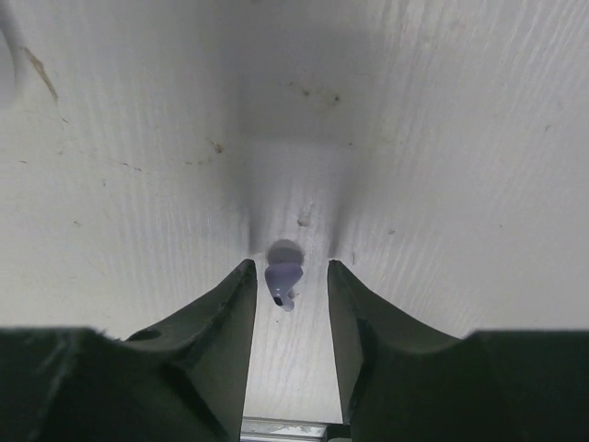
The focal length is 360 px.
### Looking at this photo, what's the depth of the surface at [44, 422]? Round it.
From the lens, the surface at [44, 422] is about 3 centimeters away.

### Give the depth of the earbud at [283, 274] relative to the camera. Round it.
The earbud at [283, 274] lies at roughly 15 centimeters from the camera.

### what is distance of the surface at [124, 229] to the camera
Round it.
The distance between the lens and the surface at [124, 229] is 15 centimeters.

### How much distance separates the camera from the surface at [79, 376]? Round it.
The surface at [79, 376] sits 3 centimeters from the camera.

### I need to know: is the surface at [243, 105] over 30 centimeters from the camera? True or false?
false

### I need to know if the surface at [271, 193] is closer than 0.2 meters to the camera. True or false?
true

